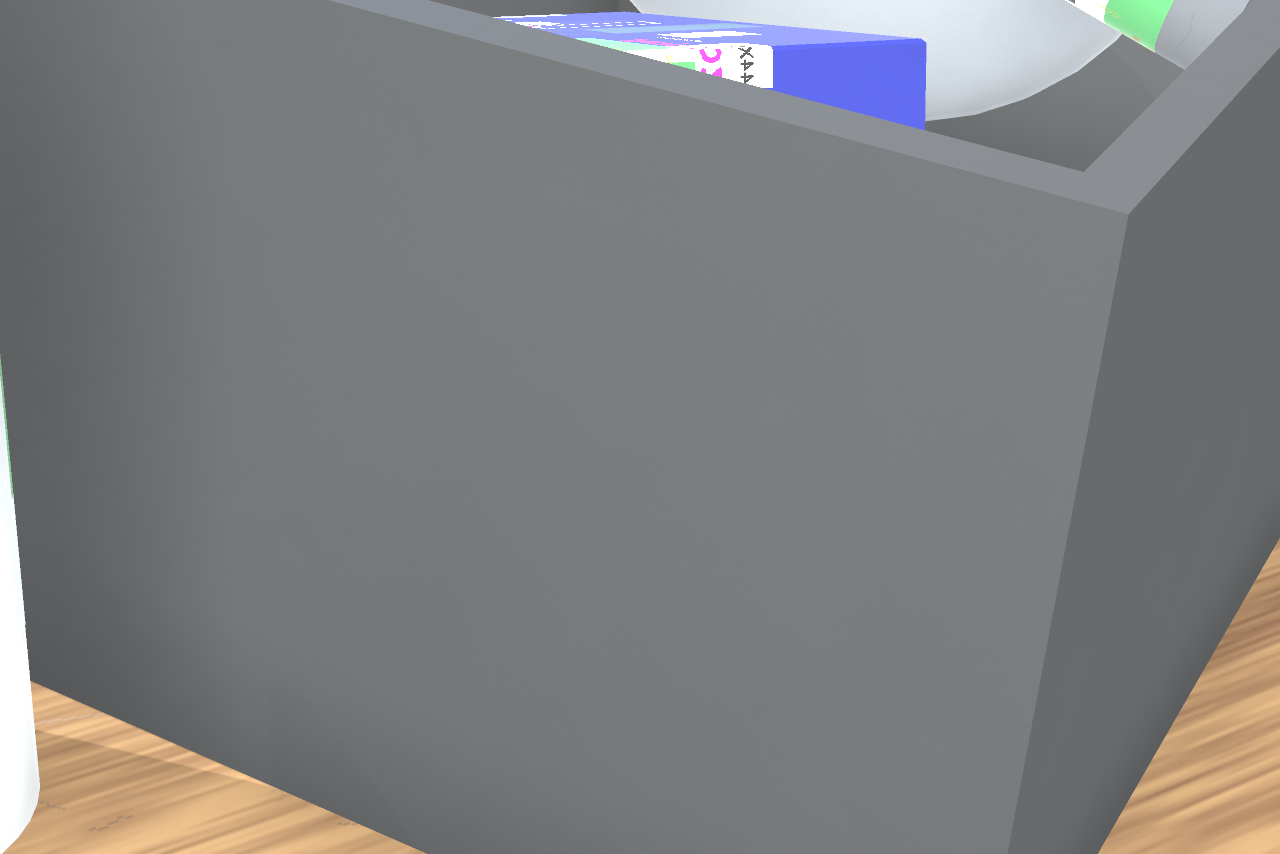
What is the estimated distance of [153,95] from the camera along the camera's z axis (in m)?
0.393

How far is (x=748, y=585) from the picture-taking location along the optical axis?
1.228ft

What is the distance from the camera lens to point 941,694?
364mm

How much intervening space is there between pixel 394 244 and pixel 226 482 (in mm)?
71

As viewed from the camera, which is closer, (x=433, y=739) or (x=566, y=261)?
(x=566, y=261)

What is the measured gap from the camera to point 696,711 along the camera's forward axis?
0.392 m

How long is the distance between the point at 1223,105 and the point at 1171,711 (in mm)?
178

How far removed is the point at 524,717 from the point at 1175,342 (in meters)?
0.135

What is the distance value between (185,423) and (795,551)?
0.126 m

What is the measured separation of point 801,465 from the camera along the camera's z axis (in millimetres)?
359

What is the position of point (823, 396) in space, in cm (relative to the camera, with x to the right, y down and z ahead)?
(2.8, -0.5, 35.1)

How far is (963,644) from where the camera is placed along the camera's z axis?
35.8 centimetres

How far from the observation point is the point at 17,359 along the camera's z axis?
44.0 centimetres

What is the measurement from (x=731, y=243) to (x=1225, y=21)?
220mm

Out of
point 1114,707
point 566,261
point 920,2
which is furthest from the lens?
point 920,2

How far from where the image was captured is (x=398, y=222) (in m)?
0.378

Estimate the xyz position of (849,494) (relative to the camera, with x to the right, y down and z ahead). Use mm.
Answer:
(33, 11, 356)

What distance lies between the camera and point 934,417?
0.343 m

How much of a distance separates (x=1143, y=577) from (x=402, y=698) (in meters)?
0.139

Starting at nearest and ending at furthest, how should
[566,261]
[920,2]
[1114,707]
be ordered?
1. [566,261]
2. [1114,707]
3. [920,2]

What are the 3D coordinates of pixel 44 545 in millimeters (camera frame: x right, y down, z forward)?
(-121, 24, 460)

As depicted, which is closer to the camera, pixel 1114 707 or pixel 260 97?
pixel 260 97
